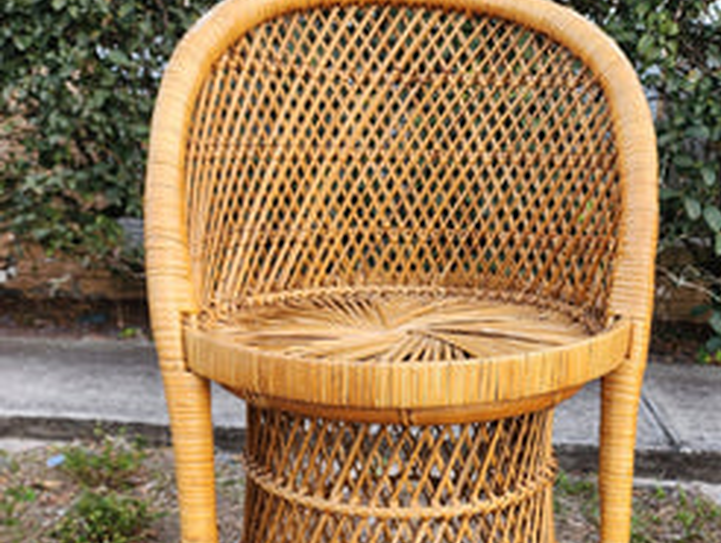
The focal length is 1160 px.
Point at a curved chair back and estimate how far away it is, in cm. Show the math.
Position in the image: (400, 151)
Opposite edges: (153, 145), (652, 157)
Apparent size = √((652 - 153)² + (157 - 145)²) = 499 px
True size ≈ 58.7 cm
Distance = focal length · true size / apparent size = 1160 · 58.7 / 499 = 136.5 cm
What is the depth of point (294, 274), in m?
1.40
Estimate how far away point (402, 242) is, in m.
1.49
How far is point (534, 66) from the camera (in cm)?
136.7
